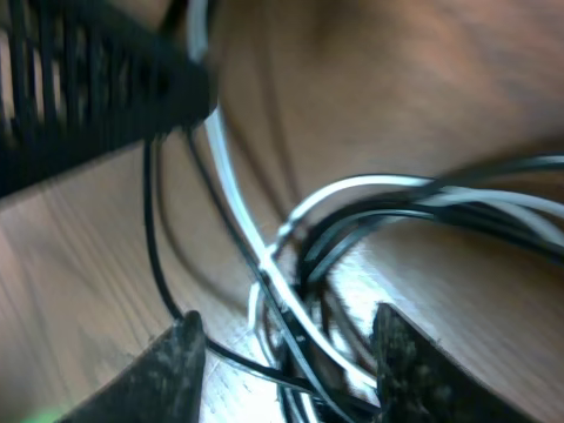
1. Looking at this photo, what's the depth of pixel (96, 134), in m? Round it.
0.09 m.
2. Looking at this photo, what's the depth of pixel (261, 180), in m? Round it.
0.16 m.
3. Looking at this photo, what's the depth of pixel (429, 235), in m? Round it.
0.13 m.
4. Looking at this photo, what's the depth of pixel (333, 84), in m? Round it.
0.14 m.
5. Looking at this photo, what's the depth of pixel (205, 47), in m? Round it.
0.17 m.
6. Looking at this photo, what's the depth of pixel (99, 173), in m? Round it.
0.21 m.
